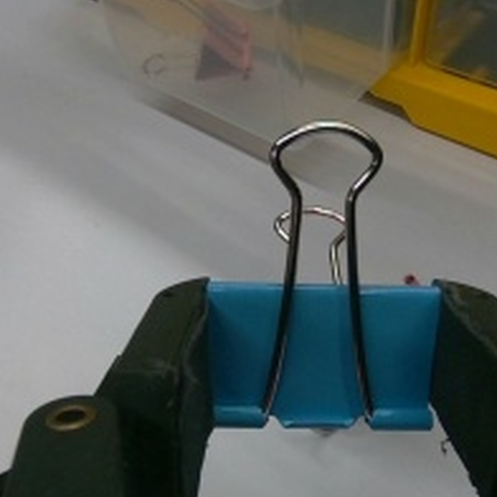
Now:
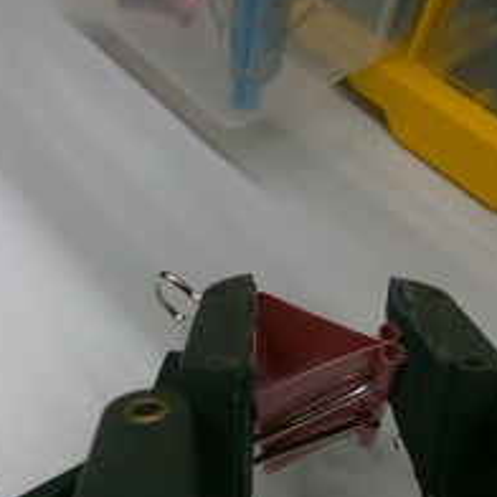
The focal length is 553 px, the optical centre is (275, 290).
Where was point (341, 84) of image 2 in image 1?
[365, 96]
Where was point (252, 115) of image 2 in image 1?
[304, 136]
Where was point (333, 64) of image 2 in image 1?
[356, 82]
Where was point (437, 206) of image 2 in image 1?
[461, 168]
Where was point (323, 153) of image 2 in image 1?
[361, 150]
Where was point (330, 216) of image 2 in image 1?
[380, 196]
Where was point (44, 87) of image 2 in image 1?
[141, 154]
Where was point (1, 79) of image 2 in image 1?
[109, 157]
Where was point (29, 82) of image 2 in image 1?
[129, 153]
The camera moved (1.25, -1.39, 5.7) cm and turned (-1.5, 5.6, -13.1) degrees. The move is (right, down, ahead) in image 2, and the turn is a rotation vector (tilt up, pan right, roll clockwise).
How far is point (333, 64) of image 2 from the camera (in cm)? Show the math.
Same point in image 1: (356, 82)
Lens distortion: small
Without the rotation = (356, 82) rotated by (1.5, -5.6, 13.1) degrees = (349, 86)
Parallax in y = 86 − 64 = 22 px
Pixels from centre = 86 − 290 = -204 px
Depth = (focal length × move down − pixels from centre × move ahead) ÷ parallax = (553 × (-1.39) − (-204) × 5.7) ÷ 22 = (-768.67 − (-1162.8)) ÷ 22 = 394.13 ÷ 22 = 17.9 cm
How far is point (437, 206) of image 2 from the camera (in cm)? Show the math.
Same point in image 1: (461, 168)
Lens distortion: small
Without the rotation = (461, 168) rotated by (1.5, -5.6, 13.1) degrees = (427, 195)
Parallax in y = 195 − 206 = -11 px
Pixels from centre = 195 − 290 = -95 px
Depth = (focal length × move down − pixels from centre × move ahead) ÷ parallax = (553 × (-1.39) − (-95) × 5.7) ÷ (-11) = (-768.67 − (-541.5)) ÷ (-11) = -227.17 ÷ (-11) = 20.7 cm
